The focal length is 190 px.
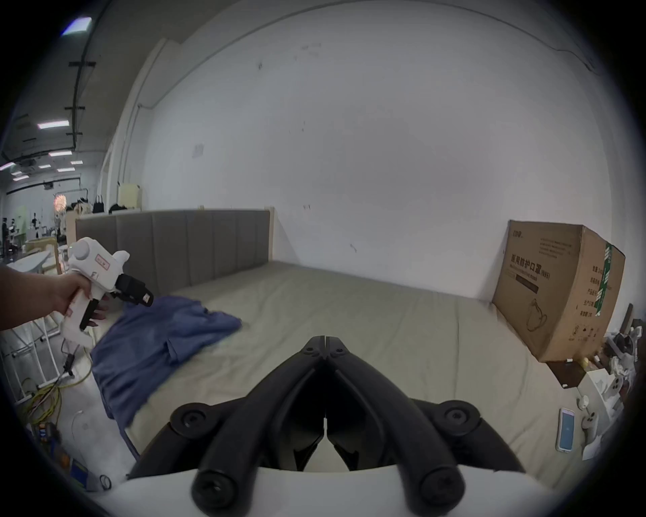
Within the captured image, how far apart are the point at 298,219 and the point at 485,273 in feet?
4.029

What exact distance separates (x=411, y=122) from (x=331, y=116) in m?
0.508

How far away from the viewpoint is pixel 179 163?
1.741 m

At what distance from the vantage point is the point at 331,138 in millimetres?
1060

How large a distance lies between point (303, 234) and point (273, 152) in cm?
65.7

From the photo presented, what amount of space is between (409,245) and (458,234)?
296 mm

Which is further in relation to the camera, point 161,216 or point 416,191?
point 416,191

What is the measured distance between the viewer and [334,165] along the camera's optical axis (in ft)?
3.576

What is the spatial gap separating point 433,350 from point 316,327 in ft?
1.223

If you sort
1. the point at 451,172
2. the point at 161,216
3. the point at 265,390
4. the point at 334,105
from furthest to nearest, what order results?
1. the point at 334,105
2. the point at 451,172
3. the point at 161,216
4. the point at 265,390

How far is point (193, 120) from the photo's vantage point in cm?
155.9

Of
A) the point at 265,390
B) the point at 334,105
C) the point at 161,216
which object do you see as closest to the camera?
the point at 265,390

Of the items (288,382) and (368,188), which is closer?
(288,382)

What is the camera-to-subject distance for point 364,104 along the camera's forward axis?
93.2cm

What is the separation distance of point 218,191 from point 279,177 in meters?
0.703

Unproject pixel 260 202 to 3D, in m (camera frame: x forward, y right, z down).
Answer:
(1.345, -0.465, -0.422)

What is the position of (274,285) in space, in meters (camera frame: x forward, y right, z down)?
(0.884, -0.231, 0.125)

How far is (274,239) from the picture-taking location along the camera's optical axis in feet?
4.424

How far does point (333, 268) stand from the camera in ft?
3.983

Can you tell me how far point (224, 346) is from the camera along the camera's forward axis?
16.85 inches

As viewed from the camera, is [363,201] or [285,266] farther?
[285,266]

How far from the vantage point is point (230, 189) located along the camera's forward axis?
1447 mm

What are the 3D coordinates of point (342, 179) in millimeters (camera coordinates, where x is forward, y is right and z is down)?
(1090, 117, -481)
